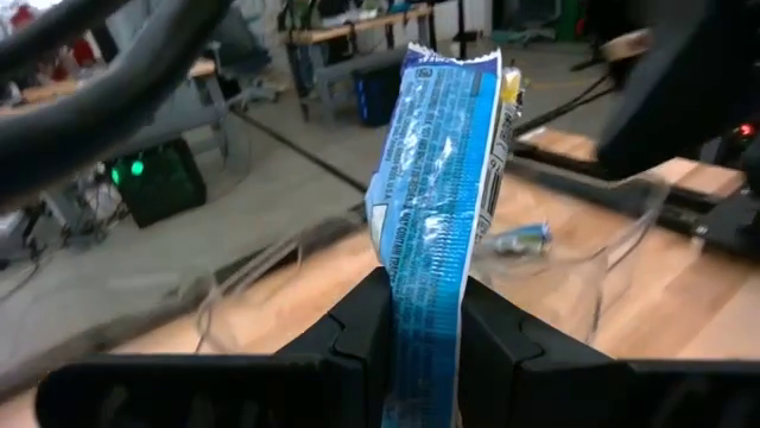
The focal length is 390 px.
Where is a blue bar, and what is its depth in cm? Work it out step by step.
Location: (437, 178)
Edge pixels: (369, 225), (473, 246)
Apparent span = sqrt((473 - 369)**2 + (246 - 225)**2) = 106 px
True span ~ 2.8 cm
Depth = focal length * true span / apparent span = 390 * 2.8 / 106 = 10.3 cm
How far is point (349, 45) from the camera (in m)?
3.523
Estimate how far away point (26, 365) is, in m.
0.390
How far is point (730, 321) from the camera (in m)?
0.334
